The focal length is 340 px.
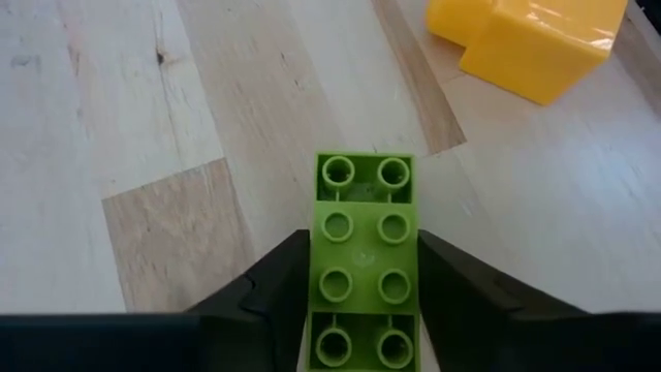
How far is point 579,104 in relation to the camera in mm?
133

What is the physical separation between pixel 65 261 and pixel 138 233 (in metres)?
0.03

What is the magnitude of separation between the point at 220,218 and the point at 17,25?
0.390 feet

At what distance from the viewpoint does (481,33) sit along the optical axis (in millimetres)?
116

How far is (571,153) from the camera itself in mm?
129

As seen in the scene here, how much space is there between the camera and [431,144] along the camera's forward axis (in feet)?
0.42

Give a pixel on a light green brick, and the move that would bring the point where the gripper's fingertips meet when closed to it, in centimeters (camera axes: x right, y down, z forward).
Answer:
(364, 271), offset (-0.1, 0.4, -1.7)

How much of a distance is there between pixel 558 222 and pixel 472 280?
75mm

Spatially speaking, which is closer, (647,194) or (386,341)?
(386,341)

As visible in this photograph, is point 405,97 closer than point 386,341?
No

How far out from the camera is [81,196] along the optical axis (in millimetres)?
120

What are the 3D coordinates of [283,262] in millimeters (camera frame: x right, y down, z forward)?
(-12, 17, 79)

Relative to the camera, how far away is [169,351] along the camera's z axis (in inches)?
1.40

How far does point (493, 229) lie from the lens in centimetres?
12.1

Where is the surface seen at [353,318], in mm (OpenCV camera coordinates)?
(6, 36, 93)

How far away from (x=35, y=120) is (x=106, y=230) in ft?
0.18

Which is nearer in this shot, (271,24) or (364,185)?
(364,185)

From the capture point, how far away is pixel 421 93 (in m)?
0.13
